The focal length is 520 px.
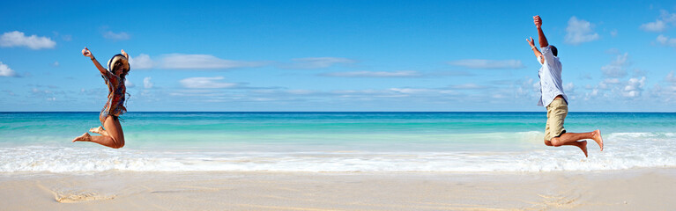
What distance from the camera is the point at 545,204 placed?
6059mm

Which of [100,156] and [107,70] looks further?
[100,156]

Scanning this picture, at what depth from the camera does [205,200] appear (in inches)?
248

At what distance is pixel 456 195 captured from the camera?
21.6 feet

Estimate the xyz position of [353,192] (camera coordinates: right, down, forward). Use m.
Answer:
(0.21, 1.14, 6.79)

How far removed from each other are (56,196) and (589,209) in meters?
6.47

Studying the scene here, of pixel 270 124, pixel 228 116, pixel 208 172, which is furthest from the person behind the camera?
pixel 228 116

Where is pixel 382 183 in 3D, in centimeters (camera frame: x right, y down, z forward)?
(65, 114, 760)

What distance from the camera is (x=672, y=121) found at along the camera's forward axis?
41.6 metres

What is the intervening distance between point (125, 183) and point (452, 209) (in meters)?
4.87

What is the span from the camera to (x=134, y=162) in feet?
32.3

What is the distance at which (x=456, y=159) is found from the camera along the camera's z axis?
1094cm

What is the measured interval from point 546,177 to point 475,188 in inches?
74.0

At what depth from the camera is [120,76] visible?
5.80m

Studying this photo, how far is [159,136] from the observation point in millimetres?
20469

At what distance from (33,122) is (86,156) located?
1053 inches

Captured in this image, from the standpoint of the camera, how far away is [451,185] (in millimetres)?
7441

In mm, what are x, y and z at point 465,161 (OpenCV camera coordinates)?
(2579, 1129, 10539)

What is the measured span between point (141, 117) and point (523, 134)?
45.2 m

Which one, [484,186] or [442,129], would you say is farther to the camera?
[442,129]

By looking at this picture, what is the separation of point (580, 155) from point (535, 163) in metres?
2.15

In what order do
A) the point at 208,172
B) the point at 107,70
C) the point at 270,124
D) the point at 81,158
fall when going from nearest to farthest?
the point at 107,70 → the point at 208,172 → the point at 81,158 → the point at 270,124
